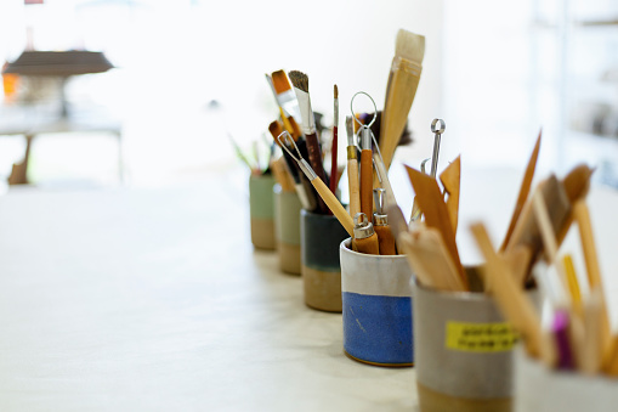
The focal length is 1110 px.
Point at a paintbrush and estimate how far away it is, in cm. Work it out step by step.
Location: (310, 129)
Edges: (298, 71), (327, 213)
Apparent size = sqrt((327 - 298)^2 + (213 - 71)^2) = 145 px
Actual size: about 13.7 cm
Distance from the camera = focal length * actual size / apparent size = 1110 * 13.7 / 145 = 104.9 cm
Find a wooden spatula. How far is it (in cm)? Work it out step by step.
Location: (436, 213)
Edges: (409, 167), (468, 286)
Apparent size = sqrt((468 - 409)^2 + (286 - 167)^2) = 133 px
Actual size: about 10.3 cm
Distance from the camera = focal length * actual size / apparent size = 1110 * 10.3 / 133 = 86.0 cm
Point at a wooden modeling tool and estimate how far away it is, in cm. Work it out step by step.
Location: (594, 272)
Edges: (579, 201), (607, 363)
Apparent size = sqrt((607 - 579)^2 + (363 - 201)^2) = 164 px
Actual size: about 11.5 cm
Distance from the camera = focal length * actual size / apparent size = 1110 * 11.5 / 164 = 77.8 cm
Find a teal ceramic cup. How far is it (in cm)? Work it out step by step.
Location: (261, 212)
Edges: (260, 175), (264, 248)
Apparent size = sqrt((264 - 260)^2 + (248 - 175)^2) = 73 px
Actual size: about 9.1 cm
Distance from the camera = focal length * actual size / apparent size = 1110 * 9.1 / 73 = 138.4 cm
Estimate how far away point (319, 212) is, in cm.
113.3
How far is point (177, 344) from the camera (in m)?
1.057
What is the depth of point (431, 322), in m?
0.827
